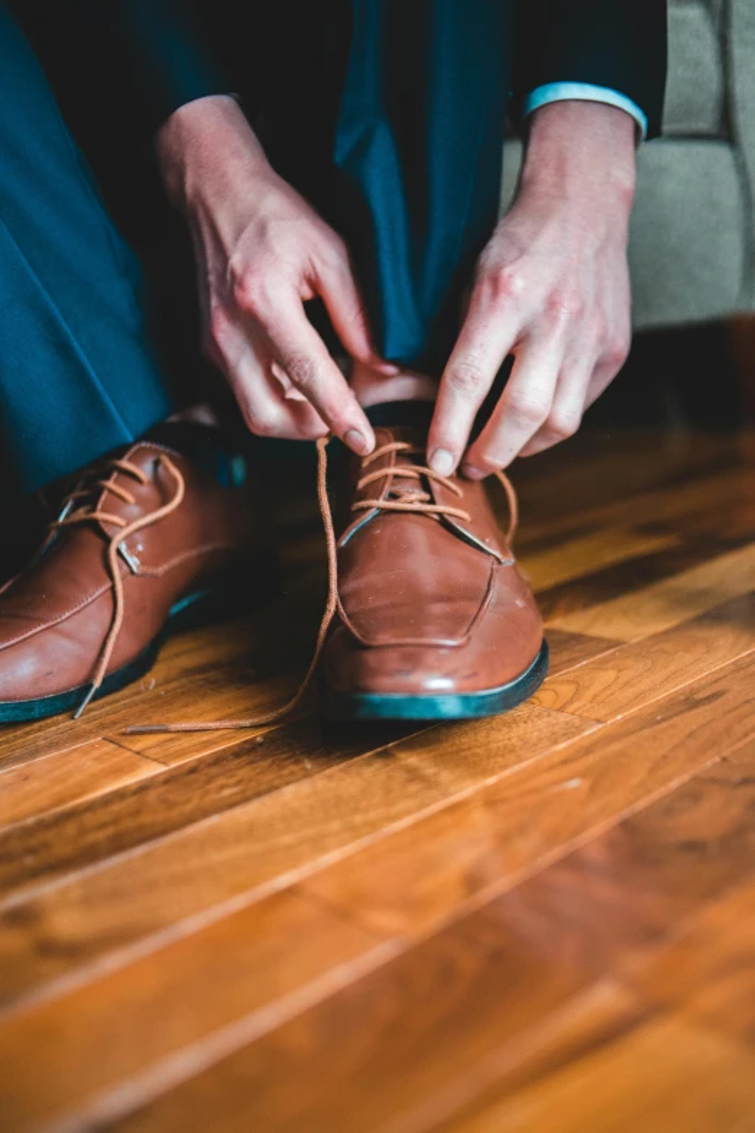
- Before the grasp: does the brown leather shoe at pixel x=427, y=596 fit within a 16 centimeters grip aperture?
- yes
- So how far away from us is the brown leather shoe at pixel x=427, y=596 in this picture?
- 82.0 centimeters
- In this picture, how far from the camera is the white shirt cuff?
- 88.7 centimeters
